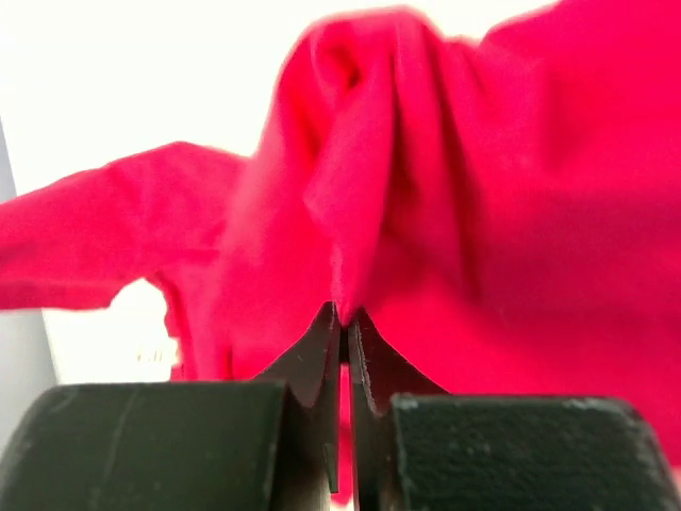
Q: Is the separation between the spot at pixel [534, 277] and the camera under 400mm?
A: Yes
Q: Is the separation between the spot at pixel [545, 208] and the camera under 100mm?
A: No
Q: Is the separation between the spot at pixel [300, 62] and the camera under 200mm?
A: Yes
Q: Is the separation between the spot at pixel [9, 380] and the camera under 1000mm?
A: Yes
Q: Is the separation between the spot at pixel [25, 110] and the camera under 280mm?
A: No
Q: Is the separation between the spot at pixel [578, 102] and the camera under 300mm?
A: Yes
